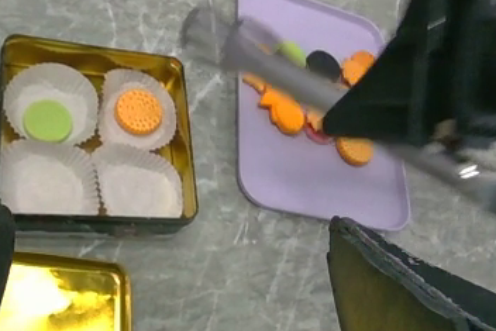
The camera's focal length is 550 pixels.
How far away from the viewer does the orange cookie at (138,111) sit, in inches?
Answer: ~21.4 in
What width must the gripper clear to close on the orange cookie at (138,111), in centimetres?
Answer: ~4.7 cm
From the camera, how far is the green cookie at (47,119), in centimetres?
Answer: ~50.5 cm
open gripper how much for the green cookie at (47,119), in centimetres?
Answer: ~4.5 cm
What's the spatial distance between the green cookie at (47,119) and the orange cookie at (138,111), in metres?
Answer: ~0.090 m
